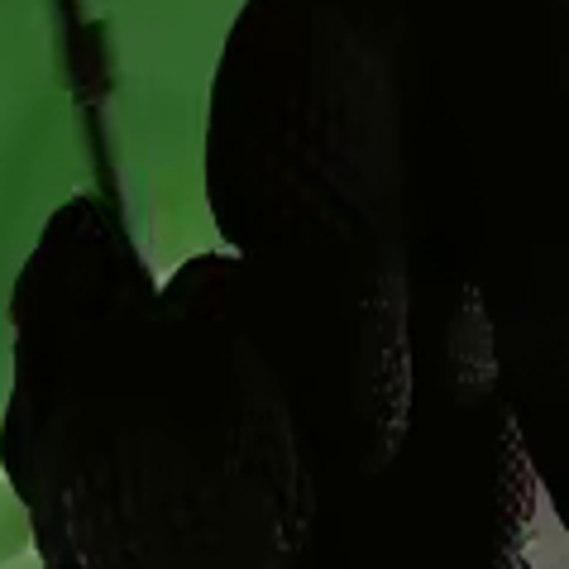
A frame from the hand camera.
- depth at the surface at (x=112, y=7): 49.0 in.
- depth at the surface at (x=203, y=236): 51.9 in.
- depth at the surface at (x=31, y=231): 47.8 in.
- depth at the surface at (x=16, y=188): 47.3 in.
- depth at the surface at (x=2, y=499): 48.4 in.
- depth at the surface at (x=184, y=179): 50.8 in.
